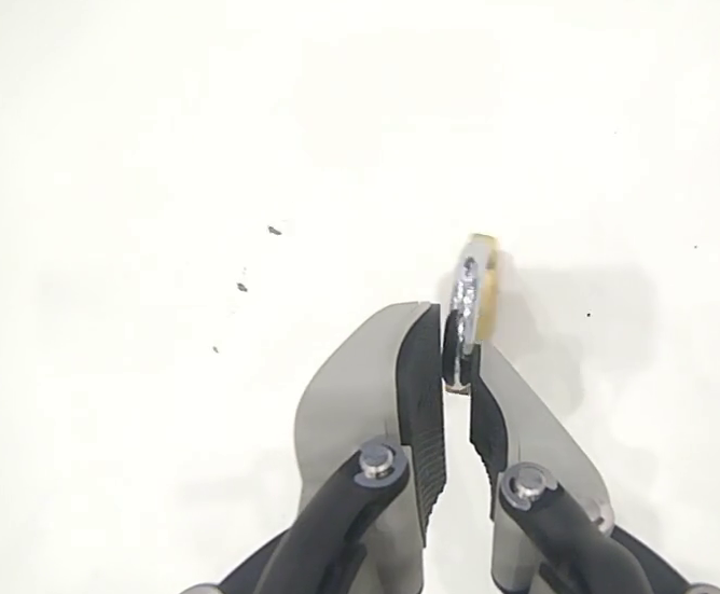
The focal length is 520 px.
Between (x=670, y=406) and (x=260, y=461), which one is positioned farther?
(x=260, y=461)

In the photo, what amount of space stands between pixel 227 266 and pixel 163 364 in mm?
48

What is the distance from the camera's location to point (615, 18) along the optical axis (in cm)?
15.9

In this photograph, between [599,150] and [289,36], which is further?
[289,36]

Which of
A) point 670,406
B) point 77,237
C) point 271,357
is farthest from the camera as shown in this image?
point 77,237

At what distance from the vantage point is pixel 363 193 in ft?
0.614

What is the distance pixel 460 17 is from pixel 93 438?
21.2cm

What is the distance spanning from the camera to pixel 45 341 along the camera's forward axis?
0.231 meters

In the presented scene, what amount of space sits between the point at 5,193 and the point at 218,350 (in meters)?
0.108

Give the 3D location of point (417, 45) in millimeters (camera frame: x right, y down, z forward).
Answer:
(19, -83, 180)

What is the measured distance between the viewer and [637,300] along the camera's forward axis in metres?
0.159

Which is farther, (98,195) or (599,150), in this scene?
(98,195)

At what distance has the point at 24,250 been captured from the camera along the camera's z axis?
23.1cm

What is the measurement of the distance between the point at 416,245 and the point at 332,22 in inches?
3.15

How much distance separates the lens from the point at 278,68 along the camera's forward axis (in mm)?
195

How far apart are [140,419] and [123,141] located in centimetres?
10.6

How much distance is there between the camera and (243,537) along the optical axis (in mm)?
208

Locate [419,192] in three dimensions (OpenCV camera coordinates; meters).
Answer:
(0.021, -0.036, 0.181)

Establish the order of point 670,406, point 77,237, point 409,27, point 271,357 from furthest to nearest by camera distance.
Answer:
point 77,237 > point 271,357 > point 409,27 > point 670,406

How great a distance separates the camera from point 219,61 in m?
0.202

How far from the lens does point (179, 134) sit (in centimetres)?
20.8

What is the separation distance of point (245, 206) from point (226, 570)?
14.5cm

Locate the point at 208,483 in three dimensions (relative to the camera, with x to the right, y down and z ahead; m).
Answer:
(-0.060, 0.074, 0.211)
